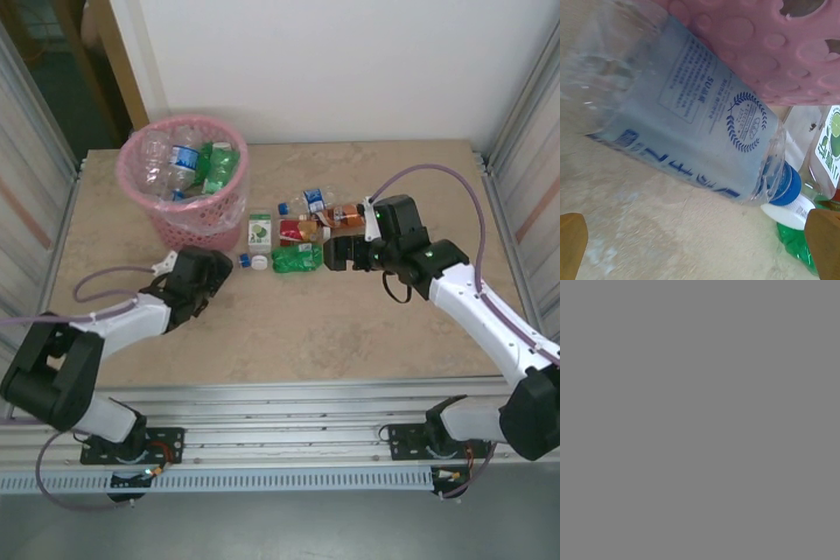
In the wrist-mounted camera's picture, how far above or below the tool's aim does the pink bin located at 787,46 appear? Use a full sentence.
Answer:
In the end effector frame, the vertical misalignment between the approach axis and the pink bin located at 787,46 is 6.6 cm up.
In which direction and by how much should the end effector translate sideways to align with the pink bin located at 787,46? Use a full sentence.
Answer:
To line the gripper up with the pink bin located at 787,46, it needs to move 3.4 cm to the right.
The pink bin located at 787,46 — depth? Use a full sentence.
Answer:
Seen from the camera, the pink bin located at 787,46 lies at a depth of 8.3 cm.
